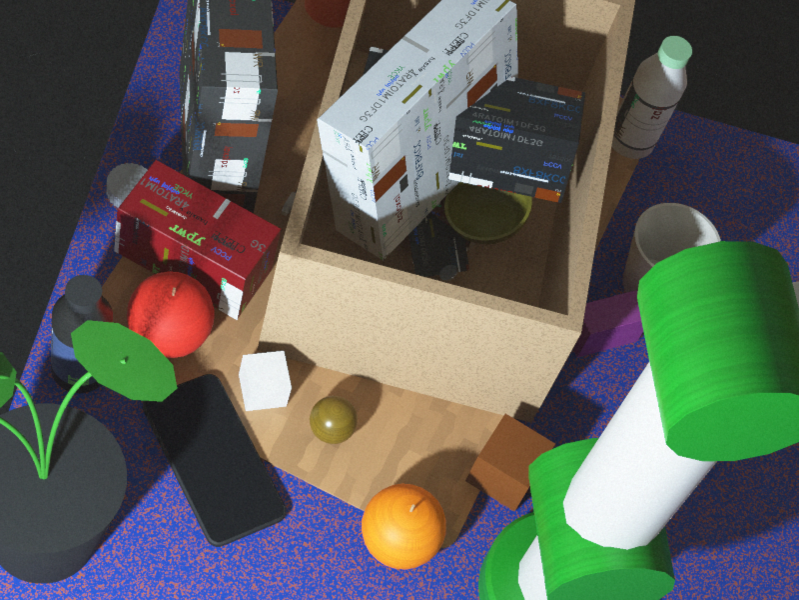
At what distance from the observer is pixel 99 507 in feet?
4.392

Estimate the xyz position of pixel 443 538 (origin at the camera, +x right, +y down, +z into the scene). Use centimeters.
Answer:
(3.8, 20.2, 145.8)

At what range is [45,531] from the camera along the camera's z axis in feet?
4.334

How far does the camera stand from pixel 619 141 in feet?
5.711

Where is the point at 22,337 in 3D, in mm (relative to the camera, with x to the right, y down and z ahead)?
(-489, 49, 2226)

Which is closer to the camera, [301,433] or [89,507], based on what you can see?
[89,507]

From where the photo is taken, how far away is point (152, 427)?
59.04 inches

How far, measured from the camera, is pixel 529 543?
1.479 m

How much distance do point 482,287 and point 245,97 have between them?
12.45 inches

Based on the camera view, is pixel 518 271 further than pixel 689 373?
Yes

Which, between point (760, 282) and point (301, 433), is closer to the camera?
point (760, 282)

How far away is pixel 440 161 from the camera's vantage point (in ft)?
5.032

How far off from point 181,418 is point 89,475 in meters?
0.167

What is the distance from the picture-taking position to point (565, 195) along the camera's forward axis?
1653mm

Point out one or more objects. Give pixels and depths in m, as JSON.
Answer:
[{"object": "phone", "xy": [215, 461], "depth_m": 1.491}, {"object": "ball", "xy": [333, 419], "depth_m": 1.496}]

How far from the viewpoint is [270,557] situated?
1.467 metres

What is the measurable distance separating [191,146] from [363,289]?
0.751 feet

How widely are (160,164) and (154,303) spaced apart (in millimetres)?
143
